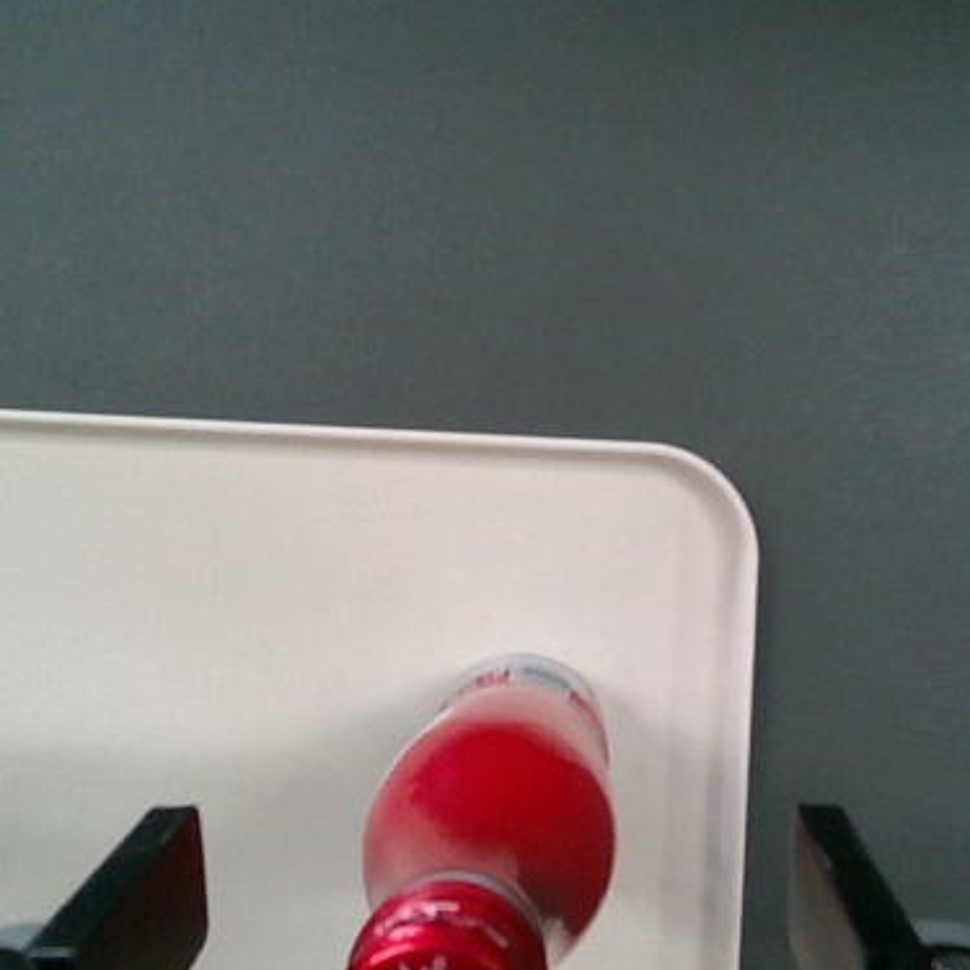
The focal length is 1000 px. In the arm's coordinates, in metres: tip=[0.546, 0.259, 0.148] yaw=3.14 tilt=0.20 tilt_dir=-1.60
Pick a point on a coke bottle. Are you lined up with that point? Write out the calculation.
Coke bottle: pixel (487, 883)
Spot straight below the gripper: (502, 765)
Error right in the image ≈ 0.000 m
Error up in the image ≈ -0.009 m
Image right, in the arm's axes = (cos(yaw), sin(yaw)) = (cos(3.14), sin(3.14)) = (-1.000, 0.002)
Image up, in the arm's axes = (-sin(yaw), cos(yaw)) = (-0.002, -1.000)
Move = error right × image right + error up × image up = 0.000 × (-1.000, 0.002) + (-0.009) × (-0.002, -1.000) = (0.000, 0.009) m
New position = tip + move = (0.546, 0.259) + (0.000, 0.009) = (0.546, 0.268) m
Distance to move = √(0.000² + 0.009²) = 0.009 m
Lined up (within 0.02 m)? 0.009 < 0.02, so yes
